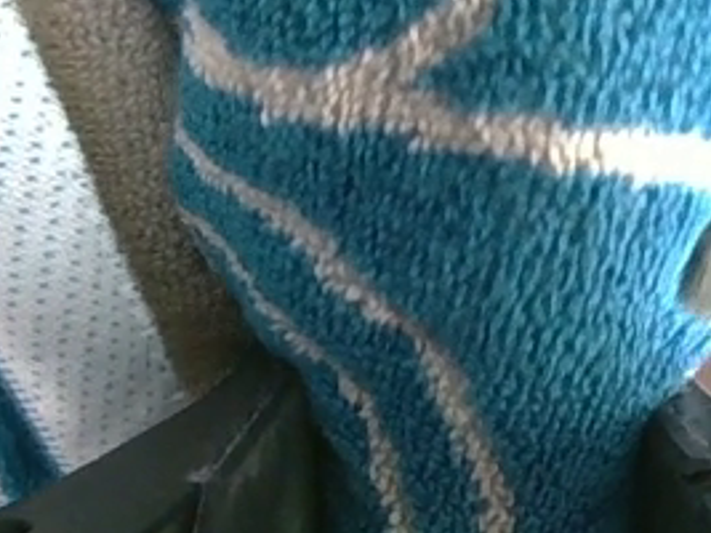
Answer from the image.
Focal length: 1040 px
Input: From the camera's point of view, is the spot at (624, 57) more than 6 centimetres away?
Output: yep
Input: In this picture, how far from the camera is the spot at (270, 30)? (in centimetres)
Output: Roughly 9.5 centimetres from the viewpoint.
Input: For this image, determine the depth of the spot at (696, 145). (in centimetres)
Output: I'd say 9.5 centimetres.
